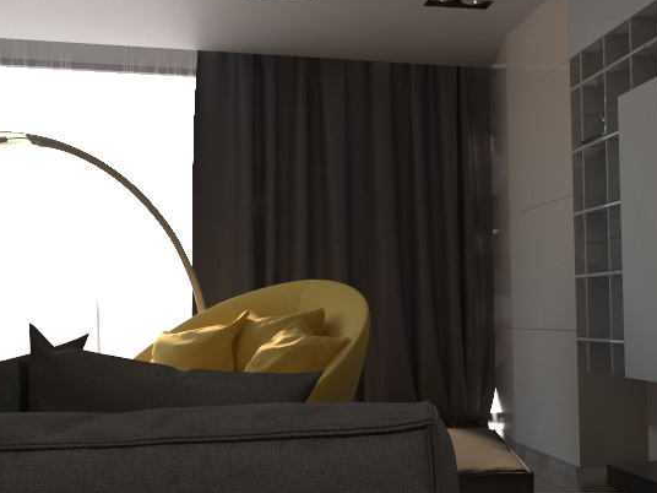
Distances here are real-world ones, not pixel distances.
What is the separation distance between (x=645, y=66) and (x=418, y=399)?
358cm

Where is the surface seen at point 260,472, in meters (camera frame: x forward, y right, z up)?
(1.48, -0.09, -0.30)

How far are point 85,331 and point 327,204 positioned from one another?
1.77 metres

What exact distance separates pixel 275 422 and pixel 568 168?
422cm

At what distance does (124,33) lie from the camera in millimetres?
6737

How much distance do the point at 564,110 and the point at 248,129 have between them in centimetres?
243

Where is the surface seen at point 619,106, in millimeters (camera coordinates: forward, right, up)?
(4781, 1313, 642)

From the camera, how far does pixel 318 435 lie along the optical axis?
1490 mm

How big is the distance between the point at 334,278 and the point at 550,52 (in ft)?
7.69

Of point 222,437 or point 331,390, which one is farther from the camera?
point 331,390

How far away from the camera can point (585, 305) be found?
5391 millimetres

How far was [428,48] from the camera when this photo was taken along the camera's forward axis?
6.97m

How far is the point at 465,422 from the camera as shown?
25.4 ft

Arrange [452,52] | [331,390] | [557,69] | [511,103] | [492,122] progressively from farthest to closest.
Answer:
1. [492,122]
2. [452,52]
3. [511,103]
4. [557,69]
5. [331,390]

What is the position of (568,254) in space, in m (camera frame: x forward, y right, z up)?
(5.50, 1.24, -0.04)

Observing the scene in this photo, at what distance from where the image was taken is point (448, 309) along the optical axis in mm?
7543

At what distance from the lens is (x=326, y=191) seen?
7389mm

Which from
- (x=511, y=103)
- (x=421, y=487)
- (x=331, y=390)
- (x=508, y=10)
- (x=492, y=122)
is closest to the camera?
(x=421, y=487)

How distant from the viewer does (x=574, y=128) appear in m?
5.44

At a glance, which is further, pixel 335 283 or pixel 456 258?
pixel 456 258

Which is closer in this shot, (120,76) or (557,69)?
(557,69)

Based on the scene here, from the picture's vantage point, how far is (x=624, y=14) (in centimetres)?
472

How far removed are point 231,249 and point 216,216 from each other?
0.77 feet
